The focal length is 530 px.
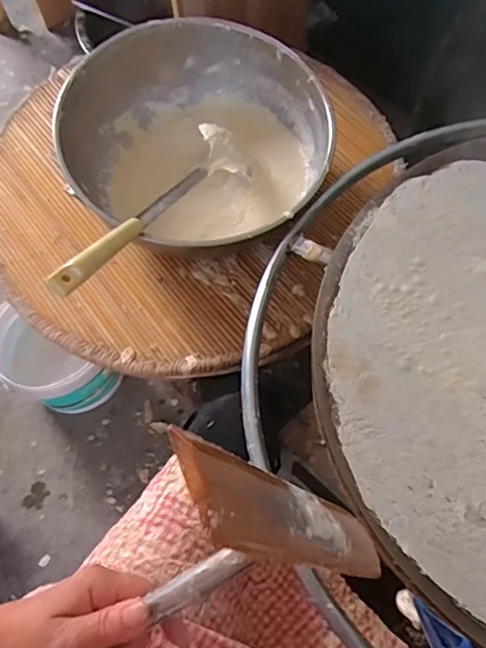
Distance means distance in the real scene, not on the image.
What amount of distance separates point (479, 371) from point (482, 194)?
21.6 cm

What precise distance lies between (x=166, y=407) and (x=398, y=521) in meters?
0.733

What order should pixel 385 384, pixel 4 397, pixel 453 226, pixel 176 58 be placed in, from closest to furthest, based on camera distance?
pixel 385 384, pixel 453 226, pixel 176 58, pixel 4 397

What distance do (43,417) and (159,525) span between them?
26.03 inches

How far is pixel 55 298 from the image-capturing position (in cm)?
73.1

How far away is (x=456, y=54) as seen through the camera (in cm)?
122.8

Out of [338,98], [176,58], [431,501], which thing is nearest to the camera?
[431,501]

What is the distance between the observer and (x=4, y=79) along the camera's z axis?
1523mm

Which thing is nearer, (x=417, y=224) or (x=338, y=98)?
(x=417, y=224)

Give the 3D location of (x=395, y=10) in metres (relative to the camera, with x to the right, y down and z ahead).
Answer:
(0.363, -0.744, 1.276)

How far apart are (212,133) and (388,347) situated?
38.1 centimetres

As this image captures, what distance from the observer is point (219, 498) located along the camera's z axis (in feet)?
0.721

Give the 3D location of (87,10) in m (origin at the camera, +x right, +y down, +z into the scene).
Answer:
(-0.392, -0.788, 1.352)

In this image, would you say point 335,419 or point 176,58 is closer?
point 335,419

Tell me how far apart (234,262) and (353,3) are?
952 mm

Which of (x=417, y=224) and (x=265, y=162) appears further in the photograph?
(x=265, y=162)

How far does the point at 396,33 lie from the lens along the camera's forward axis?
1.305 metres

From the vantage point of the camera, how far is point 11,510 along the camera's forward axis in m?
1.046

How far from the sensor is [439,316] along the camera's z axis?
53.6 centimetres

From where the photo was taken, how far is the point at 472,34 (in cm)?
118.4

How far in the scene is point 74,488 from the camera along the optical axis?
1063mm

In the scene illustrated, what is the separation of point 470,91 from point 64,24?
3.887ft

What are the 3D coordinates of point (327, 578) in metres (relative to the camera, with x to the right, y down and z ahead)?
(0.092, 0.276, 0.575)
